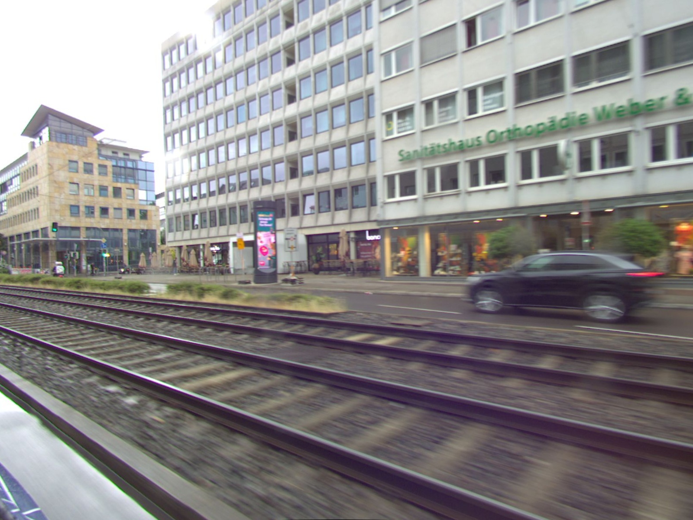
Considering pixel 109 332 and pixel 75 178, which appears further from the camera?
pixel 75 178

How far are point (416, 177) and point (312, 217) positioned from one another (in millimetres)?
13116

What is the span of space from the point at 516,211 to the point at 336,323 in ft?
40.2

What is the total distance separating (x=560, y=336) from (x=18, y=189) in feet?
302

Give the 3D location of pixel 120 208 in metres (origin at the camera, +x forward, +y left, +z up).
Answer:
(70.63, 37.28, 8.21)

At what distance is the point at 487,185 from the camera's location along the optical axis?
20.1m

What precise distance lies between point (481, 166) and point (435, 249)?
731cm

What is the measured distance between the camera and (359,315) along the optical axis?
10.9 m

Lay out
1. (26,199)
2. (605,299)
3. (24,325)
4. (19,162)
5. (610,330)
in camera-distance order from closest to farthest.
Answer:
(610,330)
(605,299)
(24,325)
(26,199)
(19,162)

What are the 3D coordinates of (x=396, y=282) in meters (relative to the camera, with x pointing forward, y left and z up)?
(23.10, -2.65, -1.17)

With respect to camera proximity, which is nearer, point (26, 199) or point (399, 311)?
point (399, 311)

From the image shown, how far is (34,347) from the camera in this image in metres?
7.78

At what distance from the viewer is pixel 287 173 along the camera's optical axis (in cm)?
3938

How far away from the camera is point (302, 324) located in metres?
9.66

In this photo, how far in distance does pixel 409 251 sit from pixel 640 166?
10.6 meters

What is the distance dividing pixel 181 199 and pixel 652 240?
47.9m

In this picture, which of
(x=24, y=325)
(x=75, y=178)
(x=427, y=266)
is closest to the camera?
(x=24, y=325)

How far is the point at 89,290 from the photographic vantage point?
21.3 meters

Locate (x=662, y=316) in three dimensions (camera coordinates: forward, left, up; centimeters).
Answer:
(928, -670, -117)

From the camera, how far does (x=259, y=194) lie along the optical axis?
4180 cm

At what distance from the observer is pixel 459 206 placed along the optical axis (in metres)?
20.9

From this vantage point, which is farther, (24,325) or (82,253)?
(82,253)

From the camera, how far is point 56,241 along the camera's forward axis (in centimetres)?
6130
